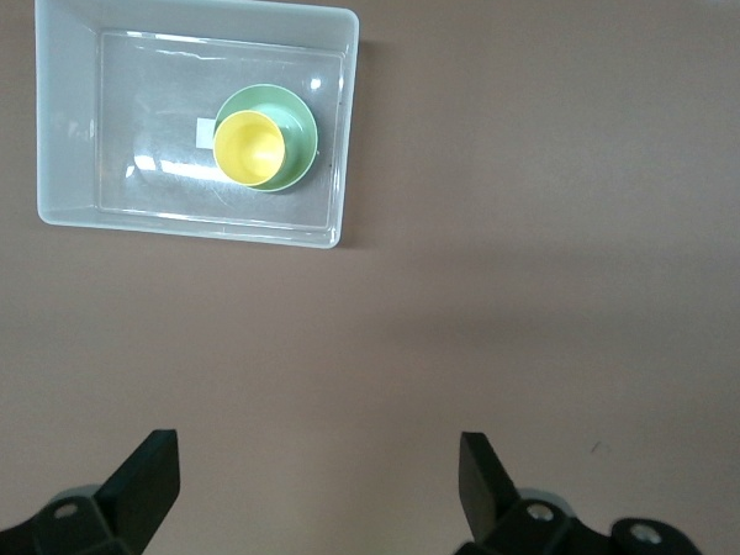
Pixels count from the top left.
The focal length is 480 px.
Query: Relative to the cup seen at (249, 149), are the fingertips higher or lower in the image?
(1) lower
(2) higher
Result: 1
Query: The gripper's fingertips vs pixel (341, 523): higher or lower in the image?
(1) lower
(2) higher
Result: 2
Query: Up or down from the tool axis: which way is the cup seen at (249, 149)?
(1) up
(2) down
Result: 1
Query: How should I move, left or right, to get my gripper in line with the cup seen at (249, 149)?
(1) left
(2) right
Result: 1
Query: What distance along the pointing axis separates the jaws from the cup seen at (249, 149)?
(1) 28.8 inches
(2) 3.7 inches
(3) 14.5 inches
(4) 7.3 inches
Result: 3
